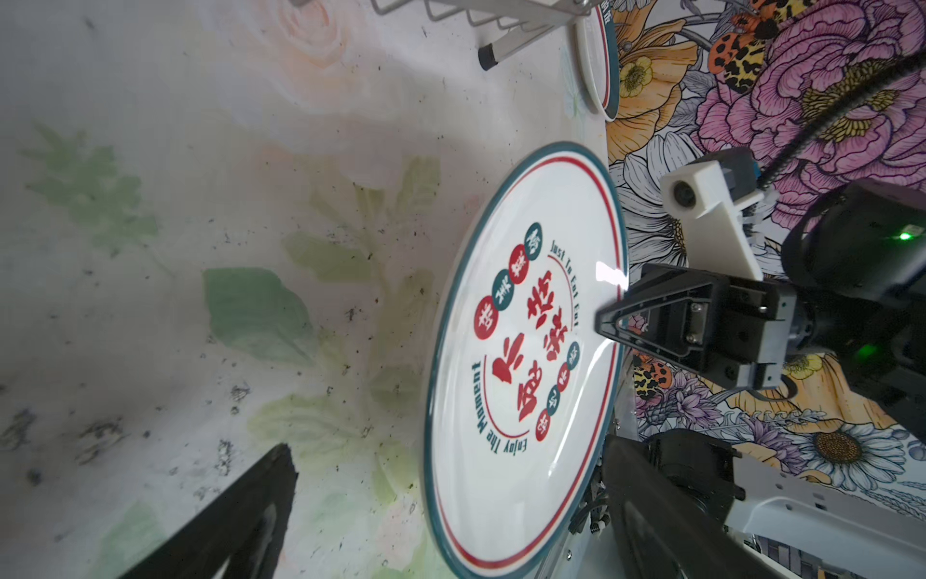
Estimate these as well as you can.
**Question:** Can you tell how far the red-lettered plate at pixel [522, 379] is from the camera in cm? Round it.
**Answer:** about 17 centimeters

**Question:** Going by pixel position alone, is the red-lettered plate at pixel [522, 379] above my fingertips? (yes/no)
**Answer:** yes

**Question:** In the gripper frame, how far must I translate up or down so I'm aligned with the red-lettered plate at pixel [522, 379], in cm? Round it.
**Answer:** 3 centimeters down

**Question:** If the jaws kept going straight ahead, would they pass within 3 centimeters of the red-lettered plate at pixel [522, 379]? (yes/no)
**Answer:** no

